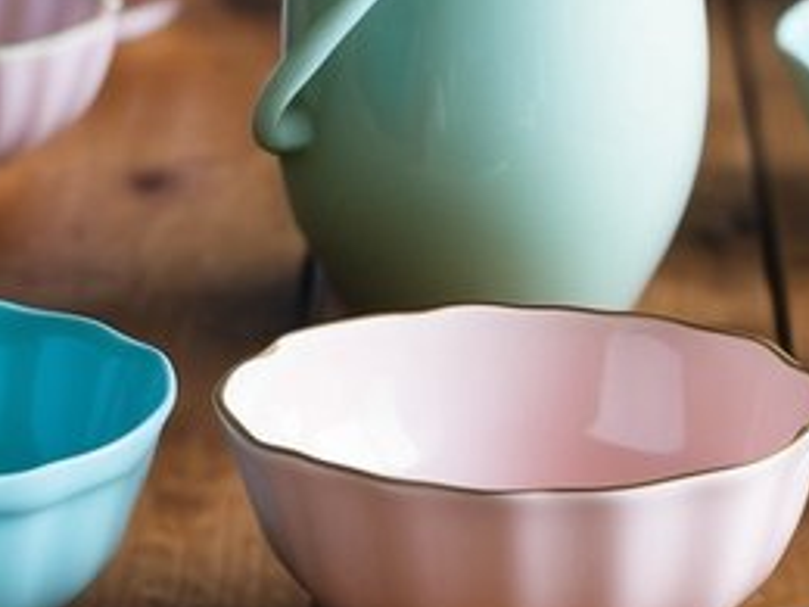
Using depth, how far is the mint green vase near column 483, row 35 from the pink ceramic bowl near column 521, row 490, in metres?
0.226 metres
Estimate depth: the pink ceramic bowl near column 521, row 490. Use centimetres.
152.0 centimetres
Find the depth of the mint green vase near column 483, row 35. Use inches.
67.7 inches
